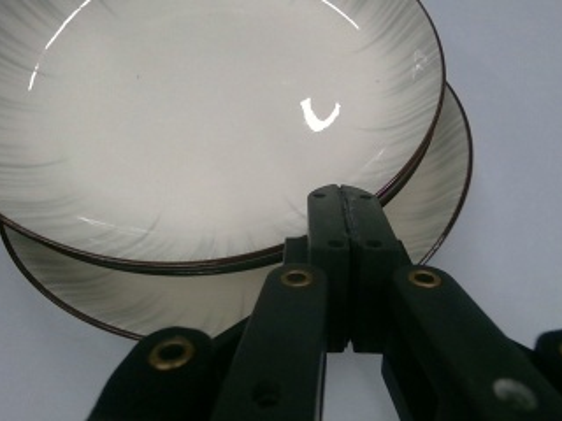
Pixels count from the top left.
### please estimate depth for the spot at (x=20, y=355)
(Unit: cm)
The depth is 13.4 cm.

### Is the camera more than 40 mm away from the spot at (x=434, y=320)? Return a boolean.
true

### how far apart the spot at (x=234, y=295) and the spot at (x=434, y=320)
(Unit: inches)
3.0 in or so.

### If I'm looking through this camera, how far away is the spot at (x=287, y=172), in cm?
It's about 16.9 cm away.

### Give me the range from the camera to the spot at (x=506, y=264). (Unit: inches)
The camera is 5.6 in from the spot at (x=506, y=264).

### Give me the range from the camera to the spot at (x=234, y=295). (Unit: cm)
It's roughly 12.3 cm from the lens.

